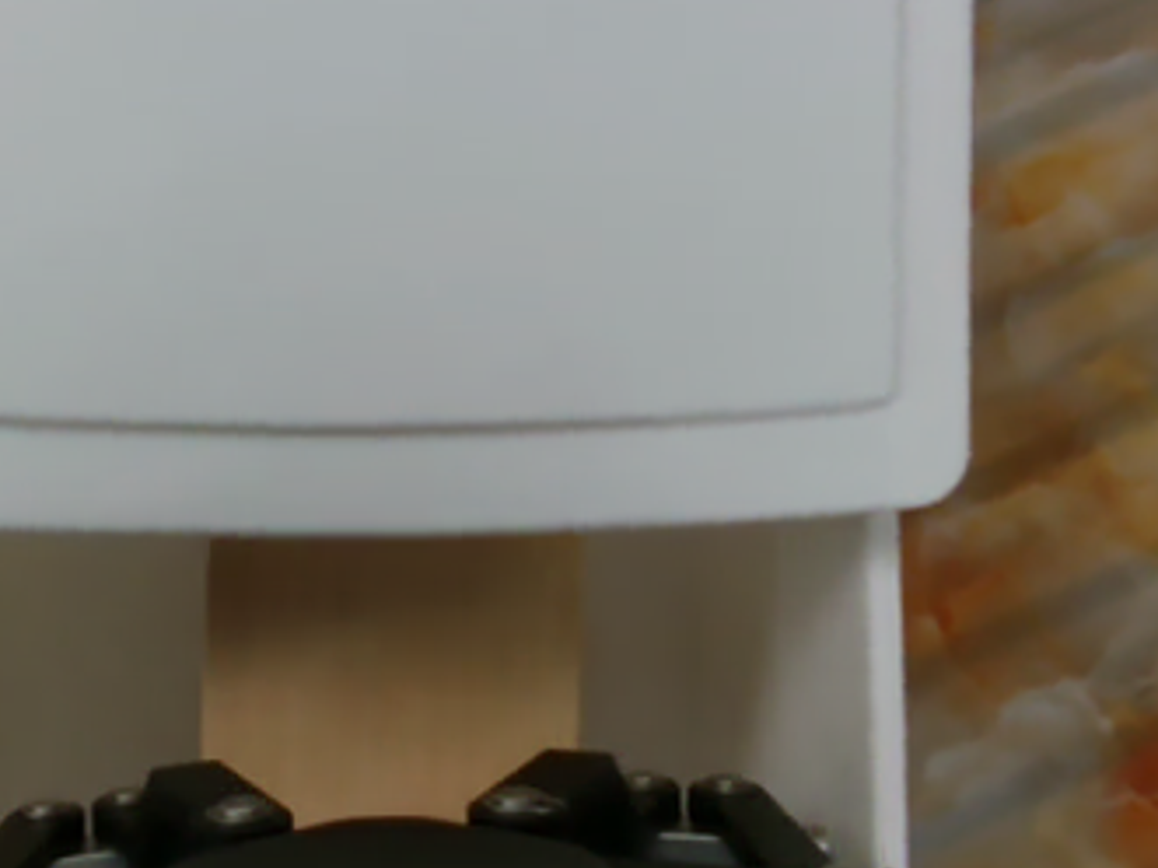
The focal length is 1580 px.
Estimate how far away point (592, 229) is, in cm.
21.0
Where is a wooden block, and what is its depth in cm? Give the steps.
Location: (390, 645)
Edge pixels: (203, 681), (578, 677)
Size in the image = √((578 - 203)² + (681 - 677)²) = 375 px
Real size ≈ 5.8 cm
Distance = focal length × real size / size in the image = 1580 × 5.8 / 375 = 24.4 cm
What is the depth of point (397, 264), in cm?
20.8
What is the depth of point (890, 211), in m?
0.213
